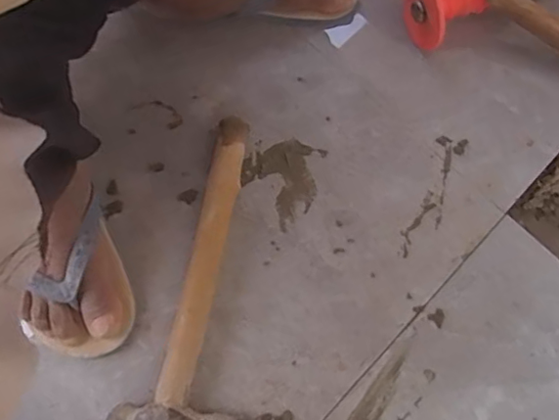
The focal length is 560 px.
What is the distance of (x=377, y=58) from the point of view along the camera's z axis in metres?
0.589

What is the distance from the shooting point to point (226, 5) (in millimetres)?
567

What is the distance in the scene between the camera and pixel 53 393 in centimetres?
56.5

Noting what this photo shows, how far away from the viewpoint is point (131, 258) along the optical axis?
1.890 ft

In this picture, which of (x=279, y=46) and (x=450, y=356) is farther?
(x=279, y=46)

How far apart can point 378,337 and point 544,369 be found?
154mm

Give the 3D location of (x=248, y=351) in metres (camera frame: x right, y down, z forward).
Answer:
(-0.025, 0.129, 0.540)

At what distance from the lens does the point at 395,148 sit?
557mm

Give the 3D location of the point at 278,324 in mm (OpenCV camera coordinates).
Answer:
(1, 106, 541)

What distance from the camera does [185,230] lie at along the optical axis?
57.7cm

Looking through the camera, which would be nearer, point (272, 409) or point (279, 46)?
point (272, 409)

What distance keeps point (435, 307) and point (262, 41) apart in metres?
0.337

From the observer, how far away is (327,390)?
1.700ft

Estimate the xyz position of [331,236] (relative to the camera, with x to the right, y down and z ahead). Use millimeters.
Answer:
(53, 25, 549)

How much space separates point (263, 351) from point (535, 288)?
26.0cm

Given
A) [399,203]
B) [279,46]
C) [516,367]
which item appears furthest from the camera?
[279,46]

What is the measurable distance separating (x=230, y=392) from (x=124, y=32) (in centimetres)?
40.0

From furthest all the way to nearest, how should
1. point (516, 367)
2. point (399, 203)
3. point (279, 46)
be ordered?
point (279, 46) > point (399, 203) > point (516, 367)

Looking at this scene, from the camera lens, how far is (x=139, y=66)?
0.630 metres

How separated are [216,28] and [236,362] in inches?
14.03

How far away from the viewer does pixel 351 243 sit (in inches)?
21.40

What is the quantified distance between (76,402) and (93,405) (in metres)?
0.016

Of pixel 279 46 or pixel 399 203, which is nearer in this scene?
pixel 399 203
